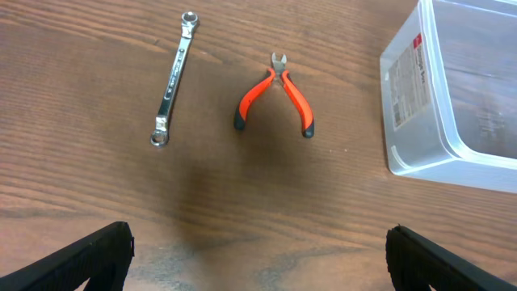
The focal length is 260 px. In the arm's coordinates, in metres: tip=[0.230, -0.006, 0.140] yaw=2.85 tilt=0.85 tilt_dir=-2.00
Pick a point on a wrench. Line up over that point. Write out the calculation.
Wrench: at (189, 17)
Going straight down, the gripper lands at: (231, 245)
Offset right in the picture ≈ -0.064 m
Offset up in the picture ≈ 0.253 m
Picture right, in the arm's axes = (cos(yaw), sin(yaw)) = (cos(2.85), sin(2.85)) = (-0.958, 0.287)
Picture up, in the arm's axes = (-sin(yaw), cos(yaw)) = (-0.287, -0.958)
Move = offset right × picture right + offset up × picture up = -0.064 × (-0.958, 0.287) + 0.253 × (-0.287, -0.958) = (-0.011, -0.261) m
Target = tip + move = (0.230, -0.006) + (-0.011, -0.261) = (0.219, -0.267) m
Length of the move = √((-0.011)² + (-0.261)²) = 0.261 m
Already lined up (within 0.02 m)? 0.261 ≥ 0.02, so no
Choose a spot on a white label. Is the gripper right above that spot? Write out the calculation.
White label: at (408, 69)
Going straight down, the gripper lands at: (231, 245)
Offset right in the picture ≈ 0.165 m
Offset up in the picture ≈ 0.166 m
Picture right, in the arm's axes = (cos(yaw), sin(yaw)) = (cos(2.85), sin(2.85)) = (-0.958, 0.287)
Picture up, in the arm's axes = (-sin(yaw), cos(yaw)) = (-0.287, -0.958)
Move = offset right × picture right + offset up × picture up = 0.165 × (-0.958, 0.287) + 0.166 × (-0.287, -0.958) = (-0.206, -0.112) m
Target = tip + move = (0.230, -0.006) + (-0.206, -0.112) = (0.024, -0.118) m
Length of the move = √((-0.206)² + (-0.112)²) = 0.234 m
Lined up (within 0.02 m)? 0.234 ≥ 0.02, so no
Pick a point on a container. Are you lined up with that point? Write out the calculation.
Container: at (449, 56)
Going straight down, the gripper lands at: (231, 245)
Offset right in the picture ≈ 0.272 m
Offset up in the picture ≈ 0.233 m
Picture right, in the arm's axes = (cos(yaw), sin(yaw)) = (cos(2.85), sin(2.85)) = (-0.958, 0.287)
Picture up, in the arm's axes = (-sin(yaw), cos(yaw)) = (-0.287, -0.958)
Move = offset right × picture right + offset up × picture up = 0.272 × (-0.958, 0.287) + 0.233 × (-0.287, -0.958) = (-0.327, -0.145) m
Target = tip + move = (0.230, -0.006) + (-0.327, -0.145) = (-0.097, -0.151) m
Length of the move = √((-0.327)² + (-0.145)²) = 0.358 m
Lined up (within 0.02 m)? 0.358 ≥ 0.02, so no
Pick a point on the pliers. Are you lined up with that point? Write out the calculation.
Pliers: at (280, 73)
Going straight down, the gripper lands at: (231, 245)
Offset right in the picture ≈ 0.047 m
Offset up in the picture ≈ 0.187 m
Picture right, in the arm's axes = (cos(yaw), sin(yaw)) = (cos(2.85), sin(2.85)) = (-0.958, 0.287)
Picture up, in the arm's axes = (-sin(yaw), cos(yaw)) = (-0.287, -0.958)
Move = offset right × picture right + offset up × picture up = 0.047 × (-0.958, 0.287) + 0.187 × (-0.287, -0.958) = (-0.099, -0.166) m
Target = tip + move = (0.230, -0.006) + (-0.099, -0.166) = (0.131, -0.172) m
Length of the move = √((-0.099)² + (-0.166)²) = 0.193 m
Lined up (within 0.02 m)? 0.193 ≥ 0.02, so no
